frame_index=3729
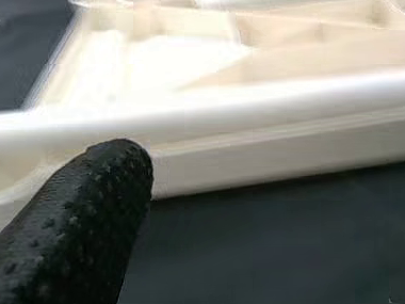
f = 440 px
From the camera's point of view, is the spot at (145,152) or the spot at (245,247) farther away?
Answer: spot at (245,247)
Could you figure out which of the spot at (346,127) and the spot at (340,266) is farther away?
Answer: spot at (346,127)
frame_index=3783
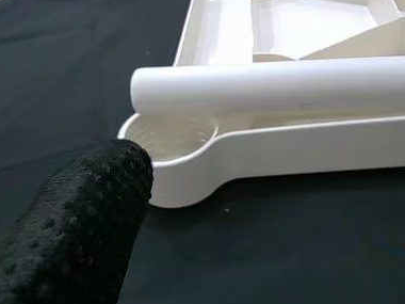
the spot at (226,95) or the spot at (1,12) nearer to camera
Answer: spot at (226,95)
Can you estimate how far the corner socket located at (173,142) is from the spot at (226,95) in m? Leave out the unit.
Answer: 0.038
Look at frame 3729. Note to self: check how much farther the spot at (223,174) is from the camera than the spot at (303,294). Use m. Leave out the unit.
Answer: 0.052
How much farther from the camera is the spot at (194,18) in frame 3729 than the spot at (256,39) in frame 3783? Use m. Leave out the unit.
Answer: 0.080
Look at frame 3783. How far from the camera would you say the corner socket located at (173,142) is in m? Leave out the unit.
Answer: 0.233
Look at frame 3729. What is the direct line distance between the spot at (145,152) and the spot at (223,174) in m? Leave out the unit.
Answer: 0.145
